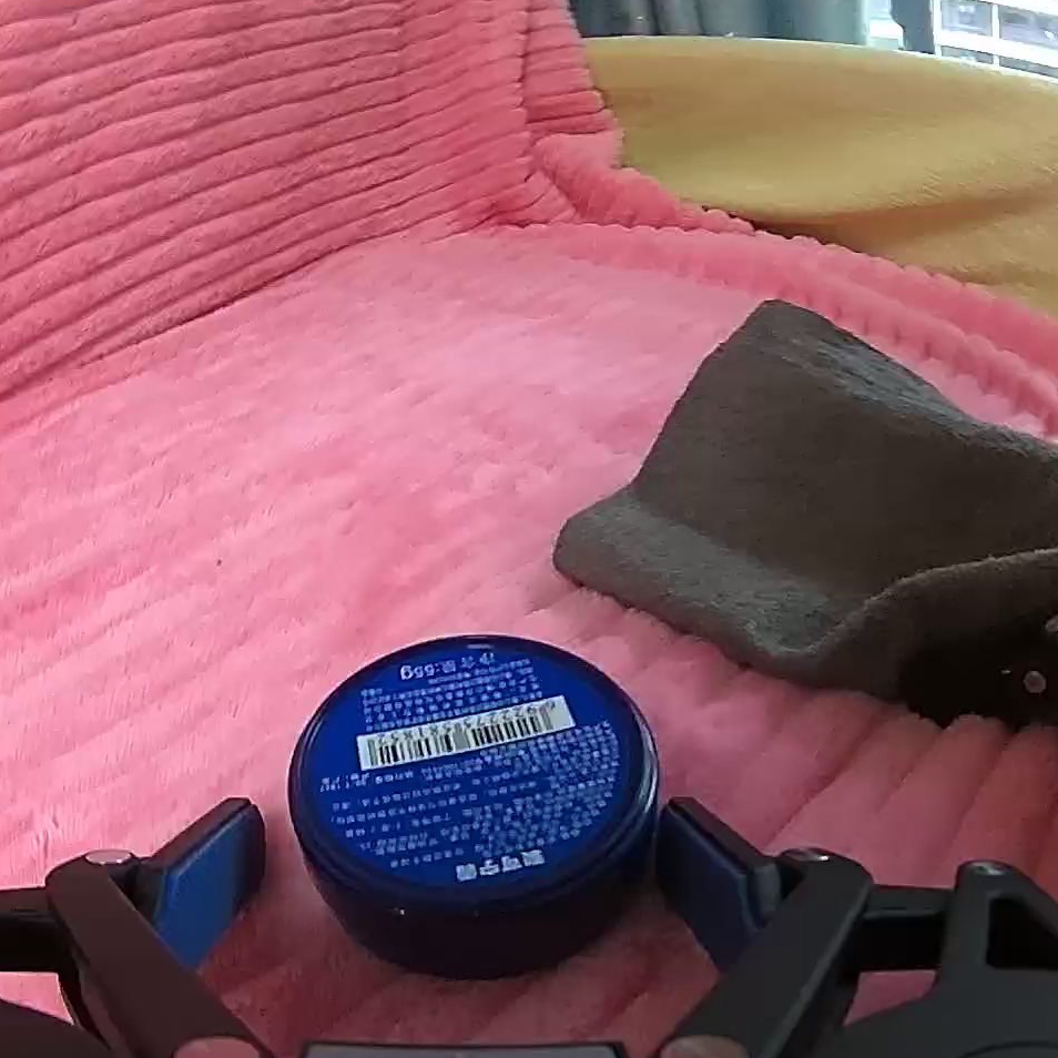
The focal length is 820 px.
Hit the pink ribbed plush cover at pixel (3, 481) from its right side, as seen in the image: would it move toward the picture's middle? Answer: No
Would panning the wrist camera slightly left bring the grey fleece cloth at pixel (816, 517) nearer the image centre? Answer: No
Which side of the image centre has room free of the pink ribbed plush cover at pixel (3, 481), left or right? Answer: Right
